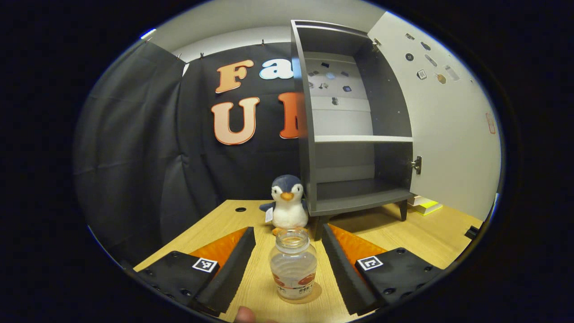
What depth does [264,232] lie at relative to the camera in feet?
1.528

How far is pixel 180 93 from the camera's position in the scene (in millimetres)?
732

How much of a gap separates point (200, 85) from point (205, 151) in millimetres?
600

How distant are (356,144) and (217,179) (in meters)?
0.858

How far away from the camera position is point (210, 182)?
0.887 metres

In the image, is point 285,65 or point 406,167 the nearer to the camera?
point 406,167

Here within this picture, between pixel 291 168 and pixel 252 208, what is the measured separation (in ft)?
1.113

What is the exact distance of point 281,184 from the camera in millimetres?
441

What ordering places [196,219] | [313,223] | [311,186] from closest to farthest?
[311,186], [313,223], [196,219]

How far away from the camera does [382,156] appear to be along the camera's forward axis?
1.839 feet

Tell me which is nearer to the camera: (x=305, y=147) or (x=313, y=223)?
(x=305, y=147)

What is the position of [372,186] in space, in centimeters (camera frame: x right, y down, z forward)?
(34.2, 11.4, 49.8)

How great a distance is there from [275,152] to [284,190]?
427 millimetres

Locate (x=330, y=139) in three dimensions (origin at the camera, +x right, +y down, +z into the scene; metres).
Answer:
(0.108, -0.062, 0.343)

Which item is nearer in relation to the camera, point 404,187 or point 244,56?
point 404,187

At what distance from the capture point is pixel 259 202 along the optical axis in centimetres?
79.7

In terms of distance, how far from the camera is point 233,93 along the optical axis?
82.1 cm

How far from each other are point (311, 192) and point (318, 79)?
0.636 meters

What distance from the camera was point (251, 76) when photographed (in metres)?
0.821

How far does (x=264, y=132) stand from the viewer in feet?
2.680

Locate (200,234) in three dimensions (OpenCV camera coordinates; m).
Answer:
(-0.325, 0.309, 0.400)

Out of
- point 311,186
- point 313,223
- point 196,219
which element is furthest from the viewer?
point 196,219

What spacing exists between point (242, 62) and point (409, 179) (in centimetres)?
130.1
